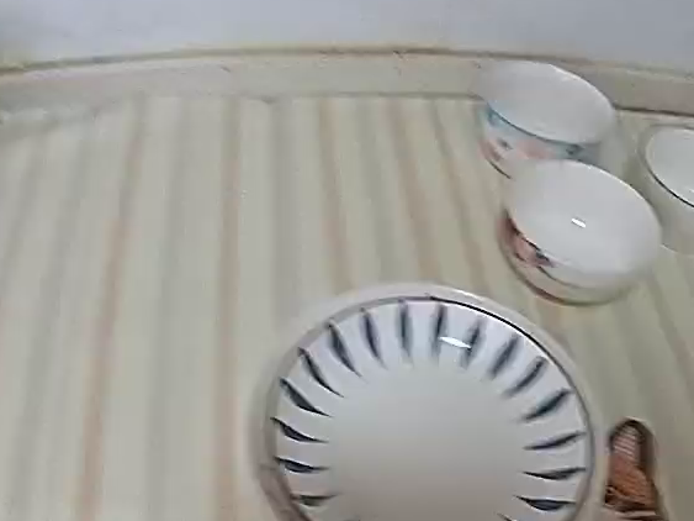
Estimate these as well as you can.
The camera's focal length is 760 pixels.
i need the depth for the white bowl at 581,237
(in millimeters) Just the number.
525
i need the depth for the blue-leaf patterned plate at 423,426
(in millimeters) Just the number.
457
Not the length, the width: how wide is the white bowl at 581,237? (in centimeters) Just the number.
11.3
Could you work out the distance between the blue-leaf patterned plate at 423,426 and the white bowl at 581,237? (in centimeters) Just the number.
18.8
